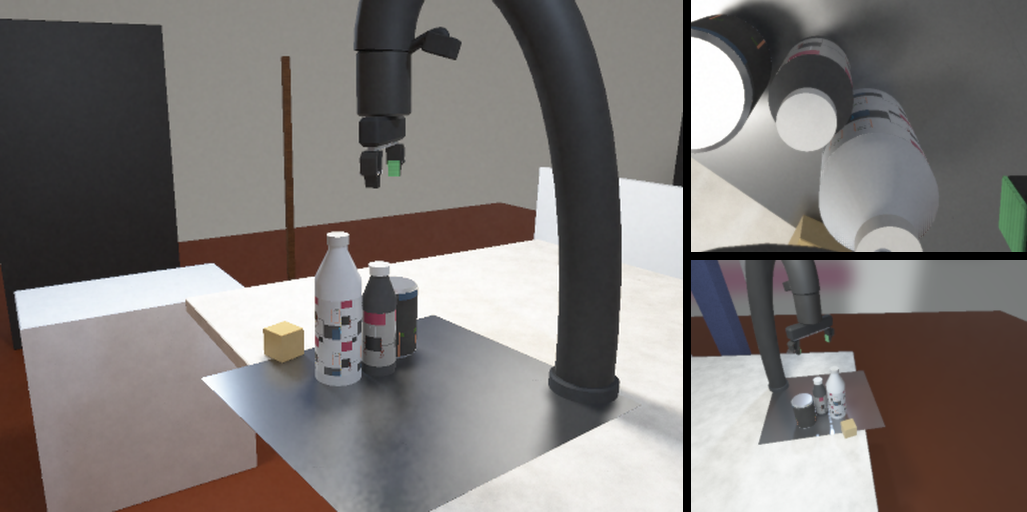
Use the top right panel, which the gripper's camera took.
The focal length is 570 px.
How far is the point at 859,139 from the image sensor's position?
12.41 inches

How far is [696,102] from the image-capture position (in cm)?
32.6

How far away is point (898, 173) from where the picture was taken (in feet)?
0.939

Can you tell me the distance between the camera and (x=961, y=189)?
1.525 ft

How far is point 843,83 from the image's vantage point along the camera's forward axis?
1.044ft

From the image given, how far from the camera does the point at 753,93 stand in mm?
334

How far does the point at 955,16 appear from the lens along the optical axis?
0.427 metres

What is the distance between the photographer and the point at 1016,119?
1.477 feet
